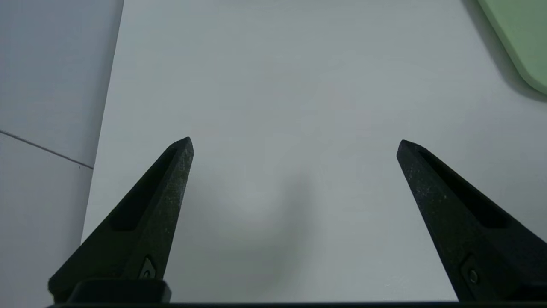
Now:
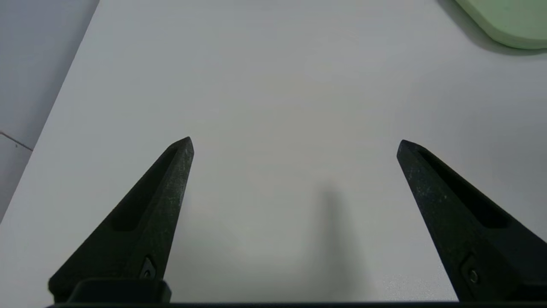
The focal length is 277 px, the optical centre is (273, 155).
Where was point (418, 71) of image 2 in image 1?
[447, 113]
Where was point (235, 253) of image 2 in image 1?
[280, 281]
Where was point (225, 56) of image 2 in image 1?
[259, 78]
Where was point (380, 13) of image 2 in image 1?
[415, 37]
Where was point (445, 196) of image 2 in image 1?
on the gripper
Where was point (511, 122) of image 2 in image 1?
[528, 177]
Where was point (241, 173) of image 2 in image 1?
[281, 209]
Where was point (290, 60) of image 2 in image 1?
[324, 89]
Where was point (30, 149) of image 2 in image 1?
[90, 167]
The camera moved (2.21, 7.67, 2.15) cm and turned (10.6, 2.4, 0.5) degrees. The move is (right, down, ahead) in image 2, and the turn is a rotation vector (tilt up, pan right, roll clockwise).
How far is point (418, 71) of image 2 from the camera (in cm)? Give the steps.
In image 1: (447, 113)
Lens distortion: small
With the camera's turn undone = (447, 113) rotated by (-10.6, -2.4, -0.5) degrees = (429, 164)
Parallax in y = 164 − 71 = 93 px
Pixels from centre = 164 − 155 = 9 px
Depth = (focal length × move down − pixels from centre × move ahead) ÷ parallax = (277 × 7.67 − 9 × 2.15) ÷ 93 = (2124.59 − 19.35) ÷ 93 = 2105.24 ÷ 93 = 22.6 cm
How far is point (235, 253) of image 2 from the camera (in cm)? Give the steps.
In image 1: (280, 281)
Lens distortion: small
With the camera's turn undone = (280, 281) rotated by (-10.6, -2.4, -0.5) degrees = (270, 349)
Parallax in y = 349 − 253 = 96 px
Pixels from centre = 349 − 155 = 194 px
Depth = (focal length × move down − pixels from centre × move ahead) ÷ parallax = (277 × 7.67 − 194 × 2.15) ÷ 96 = (2124.59 − 417.1) ÷ 96 = 1707.49 ÷ 96 = 17.8 cm
